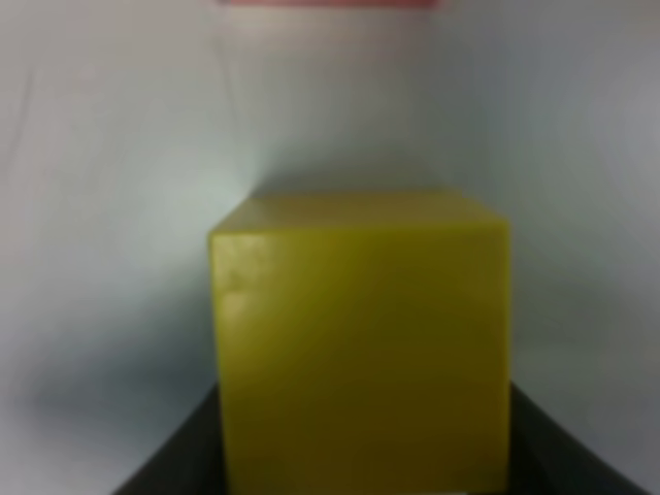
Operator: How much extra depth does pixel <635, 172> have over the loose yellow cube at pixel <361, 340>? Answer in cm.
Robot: About 2.8 cm
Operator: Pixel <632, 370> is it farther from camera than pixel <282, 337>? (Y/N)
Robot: Y
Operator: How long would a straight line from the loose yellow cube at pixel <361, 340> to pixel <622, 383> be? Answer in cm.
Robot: About 6.6 cm
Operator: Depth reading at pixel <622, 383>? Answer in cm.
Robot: About 12.7 cm
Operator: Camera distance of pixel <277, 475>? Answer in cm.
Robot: About 9.6 cm
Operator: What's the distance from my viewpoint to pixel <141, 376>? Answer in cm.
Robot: About 12.7 cm
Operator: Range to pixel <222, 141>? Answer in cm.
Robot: About 11.8 cm
